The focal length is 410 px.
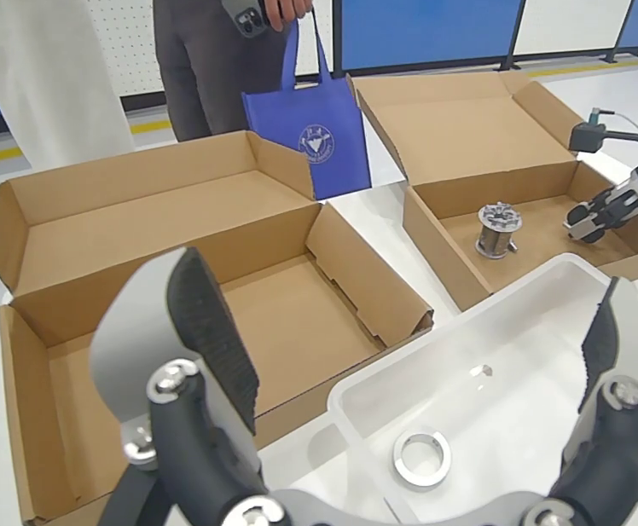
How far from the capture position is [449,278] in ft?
1.553

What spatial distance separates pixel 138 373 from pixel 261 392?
323 millimetres

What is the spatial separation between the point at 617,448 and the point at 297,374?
14.43 inches

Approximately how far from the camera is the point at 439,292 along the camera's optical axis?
485 mm

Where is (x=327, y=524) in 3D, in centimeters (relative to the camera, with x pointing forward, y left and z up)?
(6.5, -0.1, -4.2)

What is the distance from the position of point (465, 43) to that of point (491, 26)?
0.643ft

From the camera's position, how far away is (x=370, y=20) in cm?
207.2

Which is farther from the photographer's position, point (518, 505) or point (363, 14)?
point (363, 14)

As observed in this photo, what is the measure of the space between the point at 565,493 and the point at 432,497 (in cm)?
30.9

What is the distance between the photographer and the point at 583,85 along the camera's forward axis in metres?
2.448

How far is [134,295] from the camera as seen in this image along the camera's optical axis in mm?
101

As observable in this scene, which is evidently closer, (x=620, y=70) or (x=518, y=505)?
(x=518, y=505)

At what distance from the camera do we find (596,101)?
7.467ft

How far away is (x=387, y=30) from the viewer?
6.971ft

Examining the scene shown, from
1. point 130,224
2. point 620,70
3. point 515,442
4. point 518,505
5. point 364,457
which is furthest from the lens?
point 620,70

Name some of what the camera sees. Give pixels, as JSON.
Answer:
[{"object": "clear tray", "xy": [572, 270]}, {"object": "metal ring", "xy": [423, 459]}]

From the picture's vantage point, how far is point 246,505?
0.068 m

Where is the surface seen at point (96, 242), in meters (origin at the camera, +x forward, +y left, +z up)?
(0.533, 0.264, 0.025)
